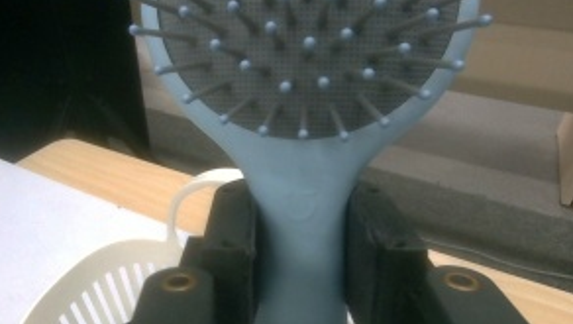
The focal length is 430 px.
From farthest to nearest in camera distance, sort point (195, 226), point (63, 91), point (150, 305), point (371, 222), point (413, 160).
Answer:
point (413, 160) > point (63, 91) > point (195, 226) > point (371, 222) > point (150, 305)

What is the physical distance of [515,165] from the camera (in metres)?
1.743

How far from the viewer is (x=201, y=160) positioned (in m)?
1.777

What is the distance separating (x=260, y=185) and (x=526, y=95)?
5.073 feet

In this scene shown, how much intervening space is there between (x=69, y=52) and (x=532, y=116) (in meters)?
2.000

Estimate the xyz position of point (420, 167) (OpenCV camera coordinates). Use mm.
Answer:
(525, 25, 1716)

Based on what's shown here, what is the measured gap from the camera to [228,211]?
0.289 ft

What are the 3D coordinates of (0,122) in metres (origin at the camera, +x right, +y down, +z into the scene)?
(-0.739, -0.102, 1.058)

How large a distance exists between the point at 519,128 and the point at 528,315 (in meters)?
1.879

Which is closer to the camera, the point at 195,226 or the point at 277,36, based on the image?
the point at 277,36

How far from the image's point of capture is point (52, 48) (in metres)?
1.164

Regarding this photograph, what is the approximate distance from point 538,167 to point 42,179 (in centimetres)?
180.0

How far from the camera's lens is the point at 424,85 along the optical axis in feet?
0.280

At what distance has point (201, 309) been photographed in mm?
62

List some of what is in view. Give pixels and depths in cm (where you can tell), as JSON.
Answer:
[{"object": "handle", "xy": [299, 273], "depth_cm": 9.0}, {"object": "basket", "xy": [128, 307]}]

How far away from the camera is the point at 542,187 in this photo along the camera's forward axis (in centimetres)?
162.2

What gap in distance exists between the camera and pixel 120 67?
1.362 meters

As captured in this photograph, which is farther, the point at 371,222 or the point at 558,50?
the point at 558,50
